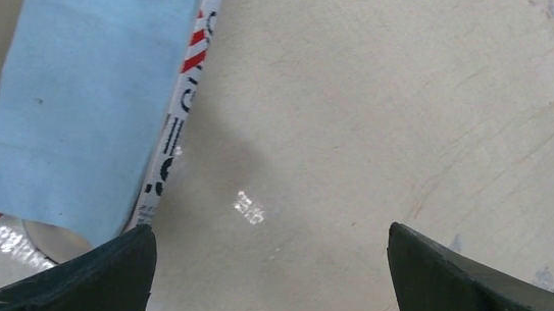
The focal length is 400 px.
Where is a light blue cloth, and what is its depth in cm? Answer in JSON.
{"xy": [110, 7], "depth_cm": 15.8}
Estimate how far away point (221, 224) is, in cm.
21.2
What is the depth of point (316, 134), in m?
0.223
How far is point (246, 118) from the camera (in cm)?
20.6
